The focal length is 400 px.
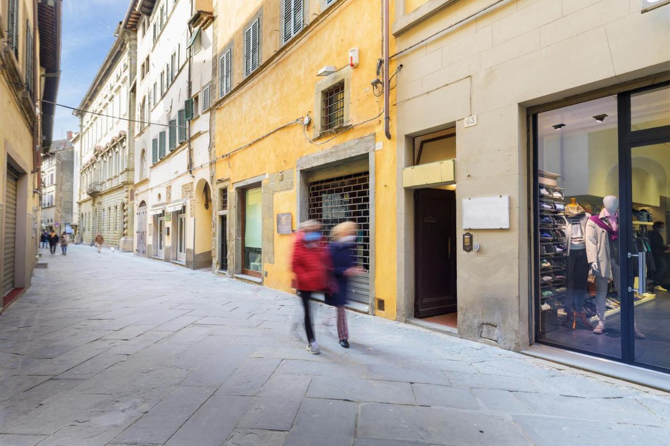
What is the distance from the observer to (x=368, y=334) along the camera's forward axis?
5676 millimetres

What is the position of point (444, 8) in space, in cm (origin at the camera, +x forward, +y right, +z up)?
(570, 154, 302)

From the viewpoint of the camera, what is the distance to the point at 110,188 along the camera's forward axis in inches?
1239

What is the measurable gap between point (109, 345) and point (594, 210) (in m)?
5.97

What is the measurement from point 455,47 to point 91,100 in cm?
4440

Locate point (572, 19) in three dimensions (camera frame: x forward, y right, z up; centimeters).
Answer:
(432, 254, 218)

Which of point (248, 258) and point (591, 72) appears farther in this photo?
point (248, 258)

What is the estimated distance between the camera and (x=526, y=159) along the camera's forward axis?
16.1ft

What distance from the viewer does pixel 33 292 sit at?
962 cm

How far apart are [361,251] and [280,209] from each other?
2858 mm

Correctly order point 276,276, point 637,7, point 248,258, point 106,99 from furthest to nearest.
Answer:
1. point 106,99
2. point 248,258
3. point 276,276
4. point 637,7

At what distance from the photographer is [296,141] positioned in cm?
920

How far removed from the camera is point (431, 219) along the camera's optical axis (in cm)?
669

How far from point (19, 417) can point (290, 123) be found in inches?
294

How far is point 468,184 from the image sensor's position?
5344 mm

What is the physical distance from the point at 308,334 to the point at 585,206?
3516mm

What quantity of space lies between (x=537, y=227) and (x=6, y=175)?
9.47 metres

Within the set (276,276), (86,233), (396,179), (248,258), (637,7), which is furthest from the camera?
(86,233)

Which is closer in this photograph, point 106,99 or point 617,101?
point 617,101

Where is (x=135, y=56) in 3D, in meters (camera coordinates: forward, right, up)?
(27.92, -13.81, 11.49)

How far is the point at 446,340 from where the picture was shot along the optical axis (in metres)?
5.31

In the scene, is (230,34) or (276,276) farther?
(230,34)

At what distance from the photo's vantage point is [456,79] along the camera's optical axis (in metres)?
5.56
